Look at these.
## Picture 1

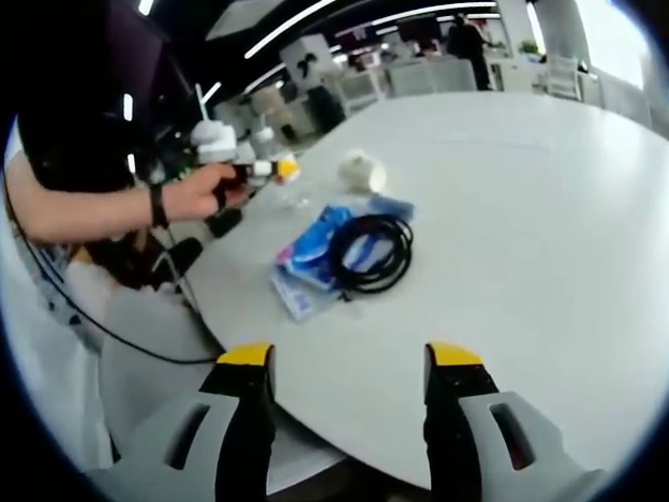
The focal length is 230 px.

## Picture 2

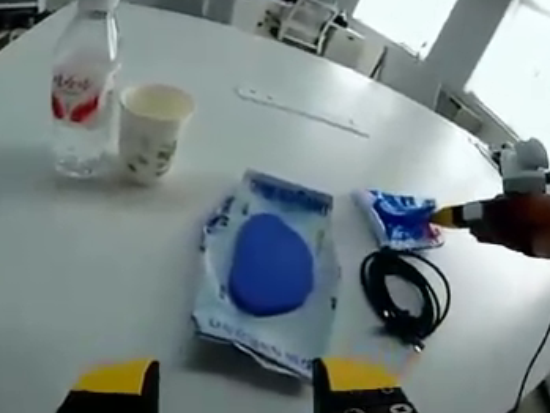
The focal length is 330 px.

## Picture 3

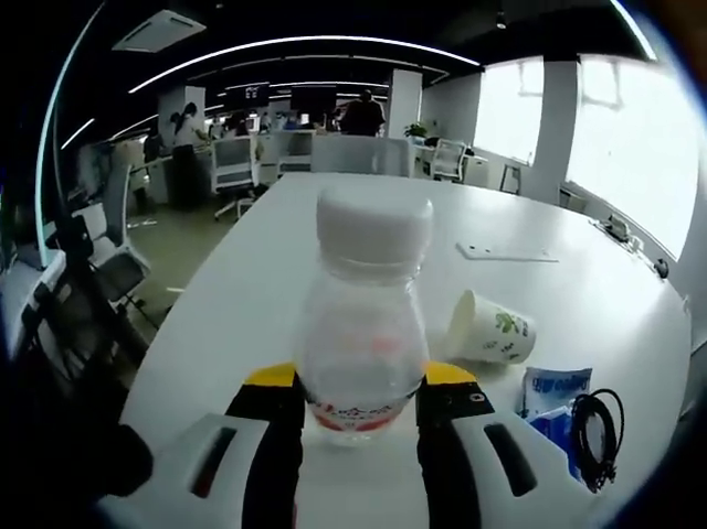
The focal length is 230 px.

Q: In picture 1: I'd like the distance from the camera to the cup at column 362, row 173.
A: 0.358 meters.
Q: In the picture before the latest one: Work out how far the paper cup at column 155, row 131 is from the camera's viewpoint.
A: 0.252 meters.
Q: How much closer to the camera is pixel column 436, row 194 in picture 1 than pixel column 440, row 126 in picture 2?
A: 0.864 meters.
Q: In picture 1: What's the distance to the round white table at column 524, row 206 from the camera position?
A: 0.228 meters.
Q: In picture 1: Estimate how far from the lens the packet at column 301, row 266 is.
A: 0.276 meters.
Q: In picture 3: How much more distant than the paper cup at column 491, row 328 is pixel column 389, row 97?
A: 4.449 meters.
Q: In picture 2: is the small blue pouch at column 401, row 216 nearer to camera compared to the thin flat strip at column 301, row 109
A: Yes.
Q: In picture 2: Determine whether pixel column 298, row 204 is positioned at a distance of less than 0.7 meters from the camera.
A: Yes.
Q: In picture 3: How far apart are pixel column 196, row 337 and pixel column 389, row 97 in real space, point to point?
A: 6.101 meters.
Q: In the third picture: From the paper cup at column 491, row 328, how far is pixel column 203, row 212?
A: 3.112 meters.
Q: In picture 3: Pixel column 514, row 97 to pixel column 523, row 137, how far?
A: 0.786 meters.
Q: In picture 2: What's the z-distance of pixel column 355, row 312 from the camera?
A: 0.290 meters.
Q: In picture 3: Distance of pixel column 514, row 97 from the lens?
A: 2.411 meters.
